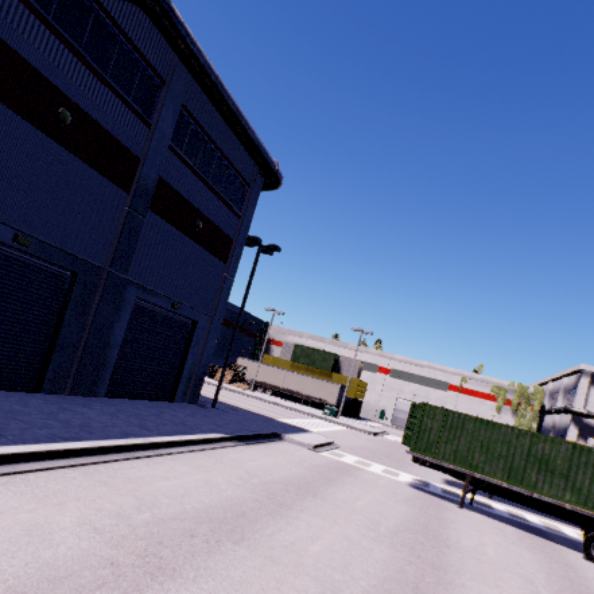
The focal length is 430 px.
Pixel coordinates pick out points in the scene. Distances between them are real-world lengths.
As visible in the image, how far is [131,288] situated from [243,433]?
7627mm

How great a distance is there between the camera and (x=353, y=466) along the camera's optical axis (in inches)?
744

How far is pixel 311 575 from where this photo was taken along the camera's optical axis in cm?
682

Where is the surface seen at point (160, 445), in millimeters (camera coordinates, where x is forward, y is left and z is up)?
(12337, 4033, -4434)

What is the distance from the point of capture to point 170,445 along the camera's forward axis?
1278cm

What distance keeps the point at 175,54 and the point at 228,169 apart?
6.45 m

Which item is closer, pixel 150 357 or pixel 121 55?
pixel 121 55

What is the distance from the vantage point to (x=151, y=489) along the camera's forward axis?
8862mm

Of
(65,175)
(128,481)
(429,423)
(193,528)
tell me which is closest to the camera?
(193,528)

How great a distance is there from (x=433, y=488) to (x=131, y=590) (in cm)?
1709

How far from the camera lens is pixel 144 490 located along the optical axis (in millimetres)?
8672

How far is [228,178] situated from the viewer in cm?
2336

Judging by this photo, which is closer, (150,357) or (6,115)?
(6,115)

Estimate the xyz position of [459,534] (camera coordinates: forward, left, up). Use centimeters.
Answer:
(1221, -487, -713)

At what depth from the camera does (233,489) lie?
10.5m

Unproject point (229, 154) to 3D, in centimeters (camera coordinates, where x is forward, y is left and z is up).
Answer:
(2287, 344, 710)

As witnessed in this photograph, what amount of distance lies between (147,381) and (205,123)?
12313 mm

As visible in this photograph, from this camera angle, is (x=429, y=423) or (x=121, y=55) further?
(x=429, y=423)

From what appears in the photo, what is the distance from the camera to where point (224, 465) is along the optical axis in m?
12.7

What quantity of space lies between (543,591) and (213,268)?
1915cm

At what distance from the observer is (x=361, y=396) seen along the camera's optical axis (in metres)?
57.9

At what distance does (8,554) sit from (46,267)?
1146 cm

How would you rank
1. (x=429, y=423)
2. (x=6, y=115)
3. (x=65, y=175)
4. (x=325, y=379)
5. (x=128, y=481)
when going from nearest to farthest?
(x=128, y=481) → (x=6, y=115) → (x=65, y=175) → (x=429, y=423) → (x=325, y=379)
